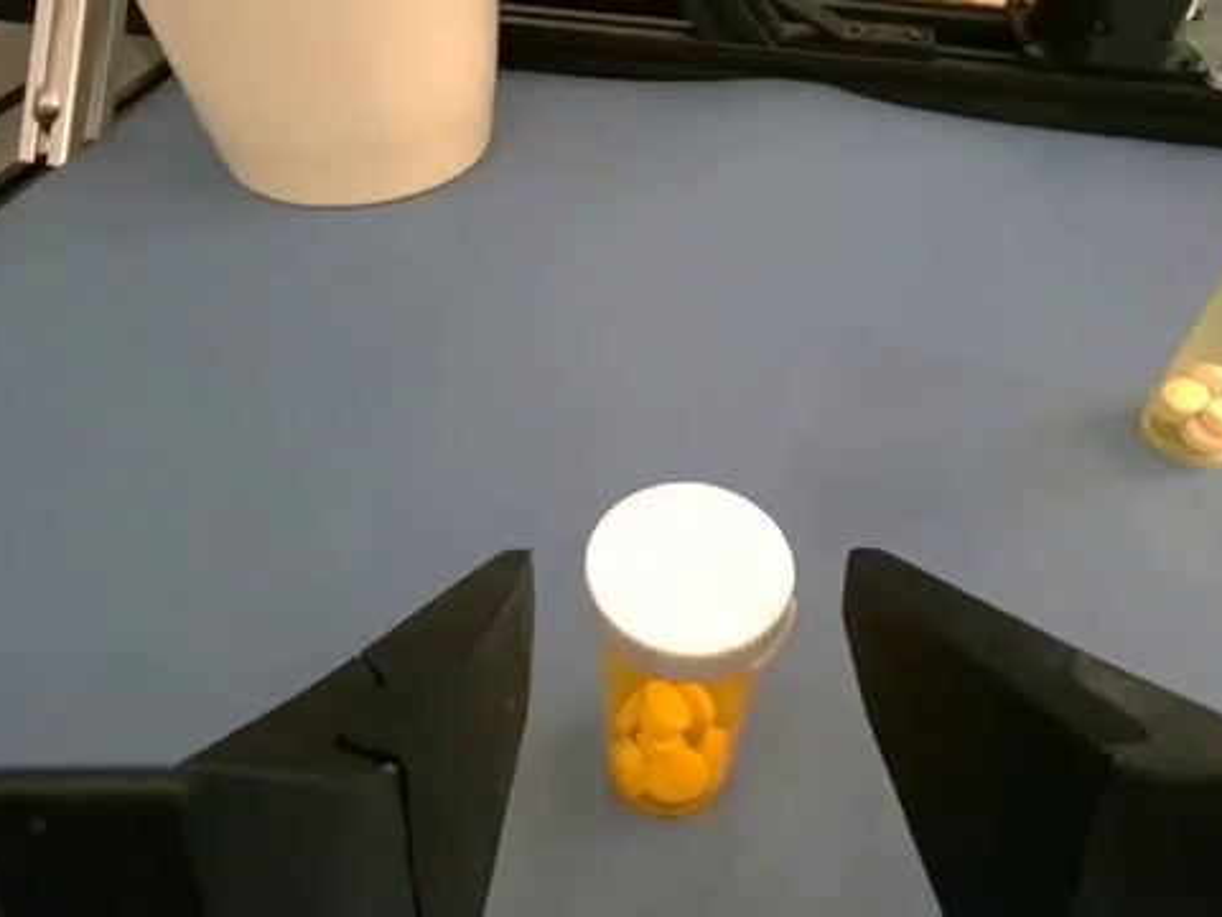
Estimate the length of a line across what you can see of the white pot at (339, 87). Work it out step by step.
Real size ≈ 9.5 cm
Opposite edges: (192, 103), (492, 103)
Apparent size = 492 - 192 = 300 px
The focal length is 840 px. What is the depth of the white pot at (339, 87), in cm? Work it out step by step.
Depth = focal length · real size / apparent size = 840 · 9.5 / 300 = 26.6 cm
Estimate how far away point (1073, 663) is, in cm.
7.4
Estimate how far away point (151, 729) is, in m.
0.151
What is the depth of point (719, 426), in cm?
20.9
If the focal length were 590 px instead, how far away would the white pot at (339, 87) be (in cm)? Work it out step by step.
Depth = focal length · real size / apparent size = 590 · 9.5 / 300 = 18.7 cm
